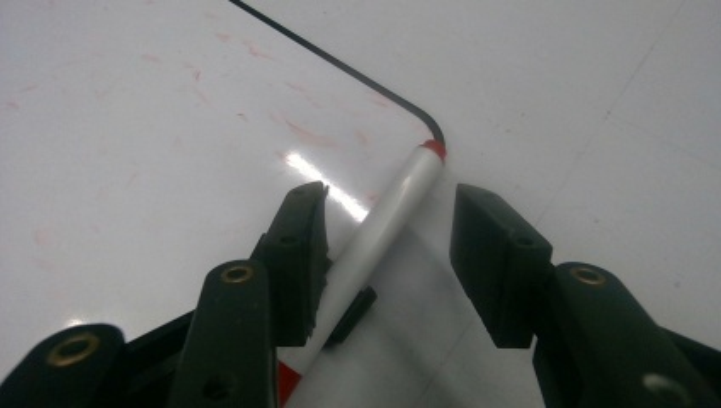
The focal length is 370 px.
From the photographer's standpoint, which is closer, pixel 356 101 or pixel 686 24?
pixel 356 101

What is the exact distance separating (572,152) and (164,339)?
0.14 meters

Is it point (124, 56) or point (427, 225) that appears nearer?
point (427, 225)

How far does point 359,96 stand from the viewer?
0.14 m

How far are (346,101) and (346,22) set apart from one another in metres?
0.05

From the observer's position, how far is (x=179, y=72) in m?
0.15

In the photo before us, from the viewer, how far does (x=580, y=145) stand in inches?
5.50

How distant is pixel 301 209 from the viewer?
0.279 ft

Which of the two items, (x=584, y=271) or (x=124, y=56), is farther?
(x=124, y=56)

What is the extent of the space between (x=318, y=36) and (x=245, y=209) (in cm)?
9.1

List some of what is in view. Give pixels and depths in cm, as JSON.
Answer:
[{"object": "white marker", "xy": [383, 225], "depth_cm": 11.3}]

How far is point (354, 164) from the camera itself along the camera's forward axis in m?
0.13

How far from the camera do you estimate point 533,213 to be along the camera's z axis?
12.5cm

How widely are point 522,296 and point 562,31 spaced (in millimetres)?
154

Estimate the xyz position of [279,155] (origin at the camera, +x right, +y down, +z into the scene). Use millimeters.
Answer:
(-28, -17, 129)

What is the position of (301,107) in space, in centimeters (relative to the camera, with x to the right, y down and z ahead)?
(-2.2, -3.6, 14.0)

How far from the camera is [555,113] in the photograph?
14.7 centimetres

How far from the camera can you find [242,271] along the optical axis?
0.07 meters
